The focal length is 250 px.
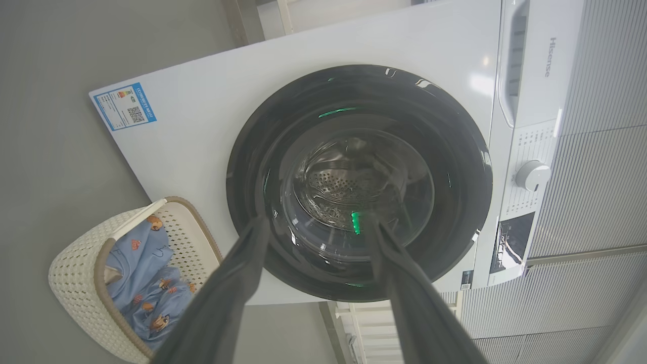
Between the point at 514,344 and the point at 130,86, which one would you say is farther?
the point at 514,344

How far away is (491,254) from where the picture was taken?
0.514m

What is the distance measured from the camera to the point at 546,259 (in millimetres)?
1425

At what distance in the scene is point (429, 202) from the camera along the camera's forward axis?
45.6 centimetres

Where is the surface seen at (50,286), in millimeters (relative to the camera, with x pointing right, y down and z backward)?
(-395, 156, -340)

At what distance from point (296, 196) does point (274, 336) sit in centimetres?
86.4

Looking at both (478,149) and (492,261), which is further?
(492,261)

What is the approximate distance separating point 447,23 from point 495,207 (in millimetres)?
330

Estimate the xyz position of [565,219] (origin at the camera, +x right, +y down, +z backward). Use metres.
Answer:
(1.325, 0.216, -1.299)

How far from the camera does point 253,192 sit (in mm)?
456

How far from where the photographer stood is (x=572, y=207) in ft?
4.147

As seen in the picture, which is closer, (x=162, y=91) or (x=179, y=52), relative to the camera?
(x=162, y=91)

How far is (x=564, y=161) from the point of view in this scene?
1158 mm

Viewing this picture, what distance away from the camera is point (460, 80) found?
361 mm

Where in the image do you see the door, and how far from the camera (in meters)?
(253,167), 0.433 meters

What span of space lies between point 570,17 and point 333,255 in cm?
54.7

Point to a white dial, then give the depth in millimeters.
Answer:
(533, 176), 412 millimeters

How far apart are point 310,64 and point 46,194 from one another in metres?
0.451

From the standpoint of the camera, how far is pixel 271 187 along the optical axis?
465mm
